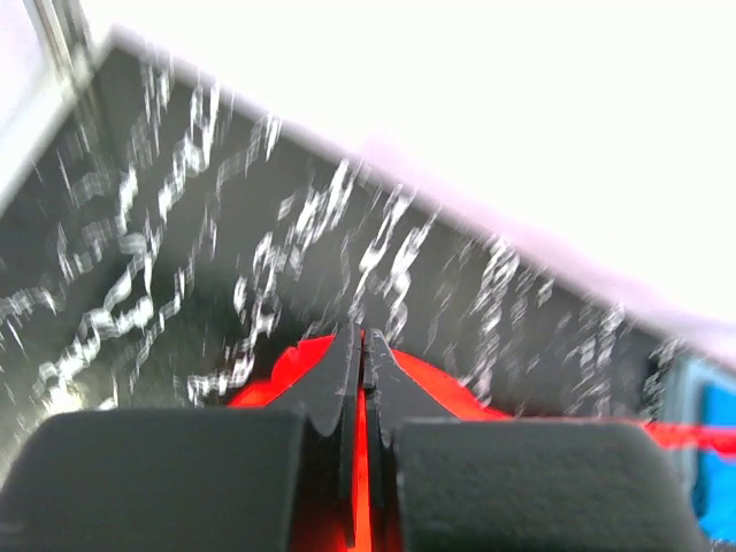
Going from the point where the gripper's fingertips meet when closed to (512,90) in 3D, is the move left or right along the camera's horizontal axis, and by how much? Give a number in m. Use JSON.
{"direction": "right", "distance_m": 0.112}

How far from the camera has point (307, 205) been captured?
0.502 meters

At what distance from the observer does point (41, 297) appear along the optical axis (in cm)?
38.6

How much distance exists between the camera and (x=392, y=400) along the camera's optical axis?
0.085 meters

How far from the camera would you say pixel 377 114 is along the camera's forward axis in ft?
1.387

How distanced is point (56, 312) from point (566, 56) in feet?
1.487

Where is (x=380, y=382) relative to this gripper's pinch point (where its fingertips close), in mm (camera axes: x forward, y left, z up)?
(-55, -4, -2)

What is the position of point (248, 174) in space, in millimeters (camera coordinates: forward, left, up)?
(480, 130, 114)

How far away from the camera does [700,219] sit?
0.412 metres

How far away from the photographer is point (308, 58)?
383mm

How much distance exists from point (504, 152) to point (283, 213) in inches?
9.27

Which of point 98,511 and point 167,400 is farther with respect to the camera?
point 167,400

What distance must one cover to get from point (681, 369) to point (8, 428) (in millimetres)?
827

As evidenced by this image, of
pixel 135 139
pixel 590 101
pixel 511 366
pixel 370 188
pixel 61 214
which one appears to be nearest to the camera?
pixel 590 101

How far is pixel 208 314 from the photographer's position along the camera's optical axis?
0.440 m

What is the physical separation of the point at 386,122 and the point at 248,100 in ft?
0.509

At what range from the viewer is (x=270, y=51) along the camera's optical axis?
0.388 metres

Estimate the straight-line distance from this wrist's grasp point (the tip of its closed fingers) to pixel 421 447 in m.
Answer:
0.117

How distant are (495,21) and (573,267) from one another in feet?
1.239

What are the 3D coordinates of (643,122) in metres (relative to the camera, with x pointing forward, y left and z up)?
(0.331, -0.204, 0.118)

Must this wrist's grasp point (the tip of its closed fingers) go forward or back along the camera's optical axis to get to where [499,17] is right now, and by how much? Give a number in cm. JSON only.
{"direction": "forward", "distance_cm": 14.1}

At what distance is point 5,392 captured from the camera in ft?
1.195

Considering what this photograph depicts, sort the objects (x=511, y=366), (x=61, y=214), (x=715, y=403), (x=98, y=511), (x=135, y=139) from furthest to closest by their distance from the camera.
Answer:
(x=715, y=403) → (x=511, y=366) → (x=135, y=139) → (x=61, y=214) → (x=98, y=511)

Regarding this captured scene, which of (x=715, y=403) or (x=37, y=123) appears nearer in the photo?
(x=37, y=123)

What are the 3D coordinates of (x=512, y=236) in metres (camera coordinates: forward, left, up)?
(0.563, -0.179, 0.055)

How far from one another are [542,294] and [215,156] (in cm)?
45.4

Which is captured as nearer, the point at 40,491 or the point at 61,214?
the point at 40,491
